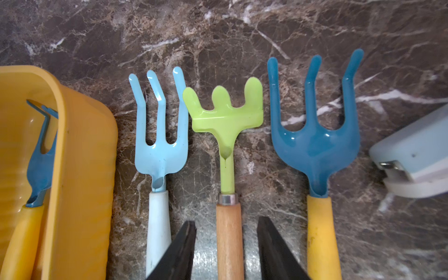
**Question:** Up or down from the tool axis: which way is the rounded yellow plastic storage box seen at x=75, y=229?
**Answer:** Down.

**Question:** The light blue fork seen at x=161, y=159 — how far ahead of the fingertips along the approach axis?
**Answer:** About 7.5 centimetres.

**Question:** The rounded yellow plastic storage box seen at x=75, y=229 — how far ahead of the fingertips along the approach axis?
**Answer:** About 2.0 centimetres.

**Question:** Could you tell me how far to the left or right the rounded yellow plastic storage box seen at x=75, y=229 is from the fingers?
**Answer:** Left 12.0 centimetres.

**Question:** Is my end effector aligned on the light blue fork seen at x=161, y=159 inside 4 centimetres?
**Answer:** Nope.

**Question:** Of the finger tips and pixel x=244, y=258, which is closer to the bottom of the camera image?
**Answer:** Pixel x=244, y=258.

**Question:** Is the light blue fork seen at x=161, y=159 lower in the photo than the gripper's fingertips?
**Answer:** Nope.

